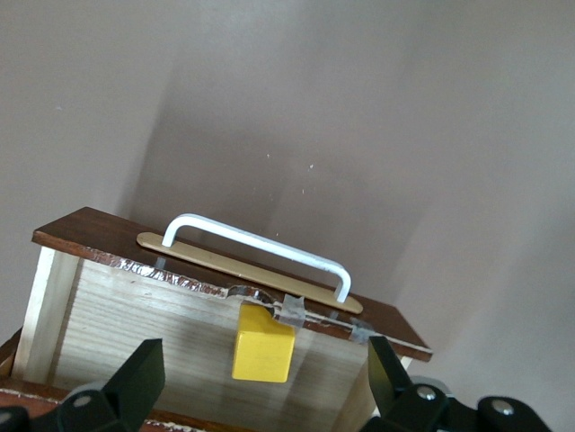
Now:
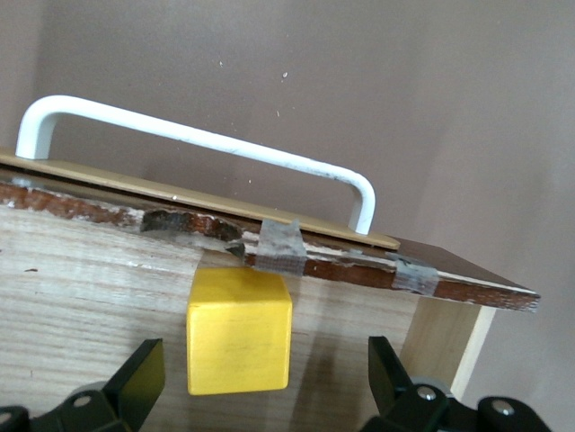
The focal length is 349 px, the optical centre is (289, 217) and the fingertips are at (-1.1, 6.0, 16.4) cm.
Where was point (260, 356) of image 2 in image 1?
[273, 363]
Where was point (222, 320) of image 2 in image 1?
[255, 342]
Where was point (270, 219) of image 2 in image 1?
[289, 292]
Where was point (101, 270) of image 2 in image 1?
[186, 298]
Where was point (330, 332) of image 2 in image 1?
[316, 351]
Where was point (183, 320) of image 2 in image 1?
[228, 332]
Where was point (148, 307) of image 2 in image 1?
[209, 322]
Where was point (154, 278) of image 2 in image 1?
[215, 306]
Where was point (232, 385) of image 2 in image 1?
[255, 376]
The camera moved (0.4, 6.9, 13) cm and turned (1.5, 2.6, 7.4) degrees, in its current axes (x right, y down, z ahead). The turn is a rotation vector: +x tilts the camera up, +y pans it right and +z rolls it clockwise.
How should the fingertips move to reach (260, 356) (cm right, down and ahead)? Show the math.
In image 1: (273, 363)
Lens distortion: small
With the camera's turn undone = (273, 363) rotated by (-1.5, -2.6, -7.4) degrees = (277, 376)
Parallax in y = 376 − 356 = 20 px
Pixels from centre = 376 − 217 = 159 px
Depth = (focal length × move down − pixels from centre × move ahead) / parallax = (349 × 6.9 − 159 × 13) / 20 = (2408.1 − 2067) / 20 = 341.1 / 20 = 17.1 cm
Right of the camera = (x − centre x) × depth / focal length = (260 − 289) × 17.1 / 349 = -1.4 cm
Down from the camera = (y − centre y) × depth / focal length = (356 − 217) × 17.1 / 349 = 6.8 cm
From the fingertips = (right, down, depth) − fingertips = (-1.4, 6.8, 17.1) − (-1.1, 6.0, 16.4) = (-0.3, 0.8, 0.7) cm
Between the fingers? maybe
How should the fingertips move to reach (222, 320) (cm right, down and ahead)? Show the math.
In image 1: (255, 342)
Lens distortion: small
With the camera's turn undone = (255, 342) rotated by (-1.5, -2.6, -7.4) degrees = (256, 357)
Parallax in y = 357 − 320 = 37 px
Pixels from centre = 357 − 217 = 140 px
Depth = (focal length × move down − pixels from centre × move ahead) / parallax = (349 × 6.9 − 140 × 13) / 37 = (2408.1 − 1820) / 37 = 588.1 / 37 = 15.9 cm
Right of the camera = (x − centre x) × depth / focal length = (222 − 289) × 15.9 / 349 = -3.1 cm
Down from the camera = (y − centre y) × depth / focal length = (320 − 217) × 15.9 / 349 = 4.7 cm
From the fingertips = (right, down, depth) − fingertips = (-3.1, 4.7, 15.9) − (-1.1, 6.0, 16.4) = (-2.0, -1.3, -0.5) cm
Between the fingers? maybe
